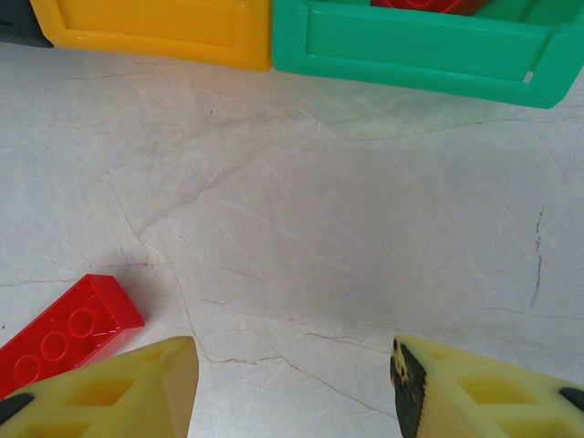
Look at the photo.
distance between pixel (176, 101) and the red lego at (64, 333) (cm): 13
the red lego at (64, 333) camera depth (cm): 16
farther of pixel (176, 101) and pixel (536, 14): pixel (176, 101)
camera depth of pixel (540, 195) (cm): 16
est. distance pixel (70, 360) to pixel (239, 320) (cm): 8
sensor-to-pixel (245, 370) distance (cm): 17
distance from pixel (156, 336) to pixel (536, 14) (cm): 23
